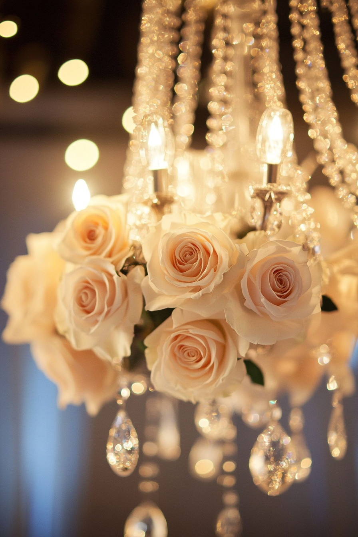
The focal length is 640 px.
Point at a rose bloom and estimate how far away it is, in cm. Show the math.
Position in the image: (275, 293)
Opposite edges: (246, 339), (301, 246)
Apparent size = √((301 − 246)² + (339 − 246)²) = 108 px
Actual size ≈ 8.8 cm
Depth = focal length × actual size ÷ apparent size = 640 × 8.8 ÷ 108 = 52.1 cm
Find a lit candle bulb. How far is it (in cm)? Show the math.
Position in the image: (274, 138)
Opposite edges: (269, 182), (278, 108)
Apparent size = √((278 − 269)² + (182 − 108)²) = 75 px
Actual size ≈ 6.7 cm
Depth = focal length × actual size ÷ apparent size = 640 × 6.7 ÷ 75 = 57.2 cm
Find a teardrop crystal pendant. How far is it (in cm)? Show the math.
Position in the image: (273, 460)
Opposite edges: (273, 421), (273, 496)
Apparent size = 496 − 421 = 75 px
Actual size ≈ 6.9 cm
Depth = focal length × actual size ÷ apparent size = 640 × 6.9 ÷ 75 = 58.9 cm
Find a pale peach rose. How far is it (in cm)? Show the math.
Position in the image: (189, 262)
Opposite edges: (150, 309), (225, 221)
Apparent size = √((225 − 150)² + (309 − 221)²) = 116 px
Actual size ≈ 9.6 cm
Depth = focal length × actual size ÷ apparent size = 640 × 9.6 ÷ 116 = 53.0 cm
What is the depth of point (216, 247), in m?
0.523
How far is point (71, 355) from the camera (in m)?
0.644
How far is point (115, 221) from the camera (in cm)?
60.2
